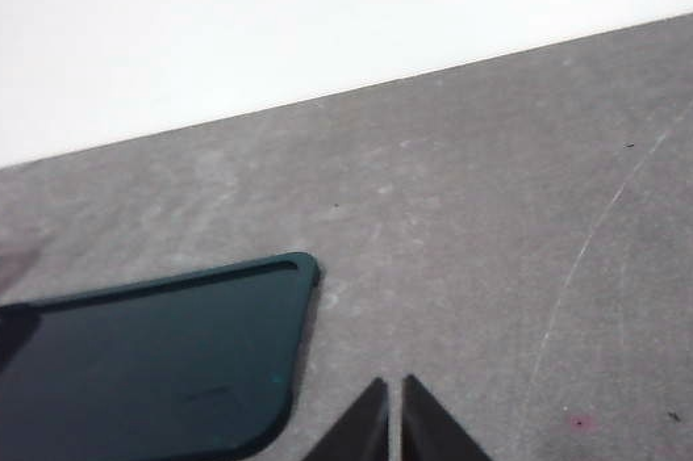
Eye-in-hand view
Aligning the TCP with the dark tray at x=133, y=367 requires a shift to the left.
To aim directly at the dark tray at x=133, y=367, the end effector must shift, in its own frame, down.
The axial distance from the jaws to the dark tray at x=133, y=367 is 19.5 centimetres.
